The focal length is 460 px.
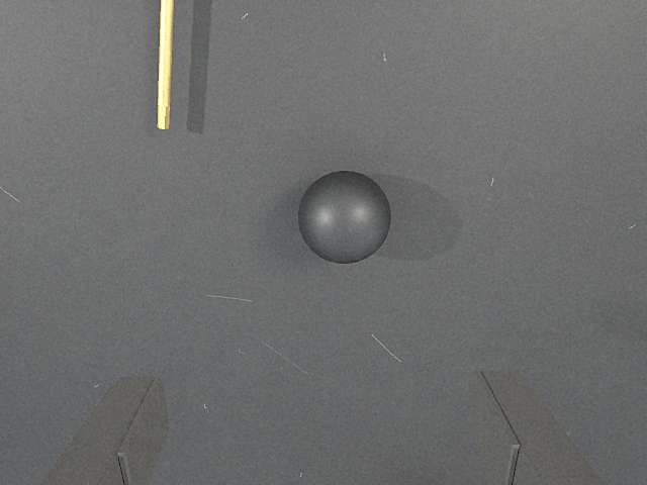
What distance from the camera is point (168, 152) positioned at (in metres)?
0.222

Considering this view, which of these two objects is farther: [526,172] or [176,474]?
[176,474]

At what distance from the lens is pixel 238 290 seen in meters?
0.251

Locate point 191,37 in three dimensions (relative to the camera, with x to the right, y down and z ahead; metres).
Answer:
(-0.058, -0.090, 0.203)

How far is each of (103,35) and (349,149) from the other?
4.70 inches

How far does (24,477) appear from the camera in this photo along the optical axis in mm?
297

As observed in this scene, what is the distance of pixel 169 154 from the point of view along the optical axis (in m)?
0.222

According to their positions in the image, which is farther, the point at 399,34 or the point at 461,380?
the point at 461,380

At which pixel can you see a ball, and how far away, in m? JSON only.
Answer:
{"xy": [344, 216], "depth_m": 0.192}

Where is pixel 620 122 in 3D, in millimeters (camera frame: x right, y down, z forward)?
(142, -57, 222)

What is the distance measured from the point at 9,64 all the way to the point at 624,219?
305mm

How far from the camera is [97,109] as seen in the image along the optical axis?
0.214m

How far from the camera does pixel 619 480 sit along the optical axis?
0.312 metres

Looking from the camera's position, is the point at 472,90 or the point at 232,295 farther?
the point at 232,295

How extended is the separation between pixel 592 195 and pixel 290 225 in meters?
0.155

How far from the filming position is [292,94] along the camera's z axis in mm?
213

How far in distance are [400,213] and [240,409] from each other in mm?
154

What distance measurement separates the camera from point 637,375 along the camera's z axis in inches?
10.99
